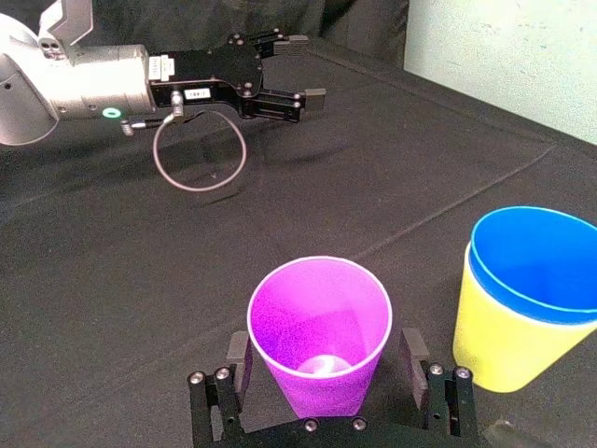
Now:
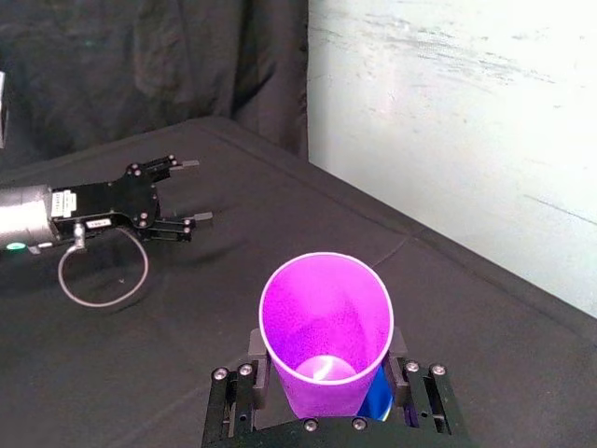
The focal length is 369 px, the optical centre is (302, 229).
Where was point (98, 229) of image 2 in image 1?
[196, 102]
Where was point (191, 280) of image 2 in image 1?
[290, 179]
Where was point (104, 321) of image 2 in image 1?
[198, 212]
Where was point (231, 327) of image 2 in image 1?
[340, 226]
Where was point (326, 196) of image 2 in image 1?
[441, 105]
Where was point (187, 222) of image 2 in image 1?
[296, 96]
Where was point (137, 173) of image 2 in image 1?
[240, 42]
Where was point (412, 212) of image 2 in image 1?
hidden
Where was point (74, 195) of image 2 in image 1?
[171, 60]
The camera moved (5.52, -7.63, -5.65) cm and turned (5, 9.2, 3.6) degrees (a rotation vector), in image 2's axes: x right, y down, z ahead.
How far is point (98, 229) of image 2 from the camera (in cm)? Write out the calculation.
Match in image 1: (196, 102)
Lens distortion: small
Without the rotation = (196, 102) rotated by (-5, -9.2, -3.6) degrees = (125, 139)
Shift in y = 139 − 229 = -90 px
Pixels from centre = 139 − 229 = -90 px
Depth = (focal length × move down − pixels from centre × move ahead) ÷ shift = (369 × (-7.63) − (-90) × (-5.65)) ÷ (-90) = (-2815.47 − 508.5) ÷ (-90) = -3323.97 ÷ (-90) = 36.9 cm
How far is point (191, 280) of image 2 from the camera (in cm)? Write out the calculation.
Match in image 1: (290, 179)
Lens distortion: small
Without the rotation = (290, 179) rotated by (-5, -9.2, -3.6) degrees = (228, 214)
Shift in y = 214 − 280 = -66 px
Pixels from centre = 214 − 229 = -15 px
Depth = (focal length × move down − pixels from centre × move ahead) ÷ shift = (369 × (-7.63) − (-15) × (-5.65)) ÷ (-66) = (-2815.47 − 84.75) ÷ (-66) = -2900.22 ÷ (-66) = 43.9 cm
